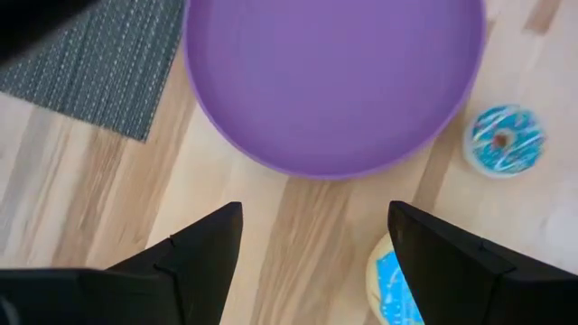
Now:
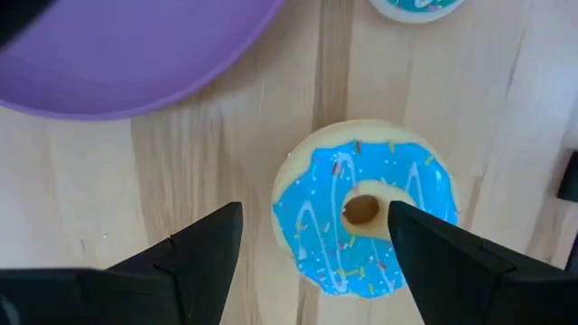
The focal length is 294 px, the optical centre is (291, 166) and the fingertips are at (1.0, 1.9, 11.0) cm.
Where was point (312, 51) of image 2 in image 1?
[419, 173]
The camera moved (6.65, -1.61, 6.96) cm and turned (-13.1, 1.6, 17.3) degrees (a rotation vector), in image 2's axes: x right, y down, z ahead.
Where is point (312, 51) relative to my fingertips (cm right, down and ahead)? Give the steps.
In image 1: (419, 173)
Lens distortion: small
Corrected for the turn = (419, 173) rotated by (13.1, -1.6, -17.3) degrees = (400, 68)
Shift in x = 400 - 312 = 88 px
Pixels from centre = 400 - 291 = 109 px
Depth = (focal length * move right - pixels from centre * move ahead) / shift = (294 * 6.65 - 109 * 6.96) / 88 = (1955.1 - 758.64) / 88 = 1196.46 / 88 = 13.6 cm
Right of the camera = (x - centre x) * depth / focal length = (312 - 291) * 13.6 / 294 = 1.0 cm
Down from the camera = (y - centre y) * depth / focal length = (51 - 166) * 13.6 / 294 = -5.3 cm
From the fingertips = (right, down, depth) - fingertips = (1.0, -5.3, 13.6) - (1.0, 1.9, 11.0) = (0.0, -7.2, 2.6) cm
Between the fingers? no
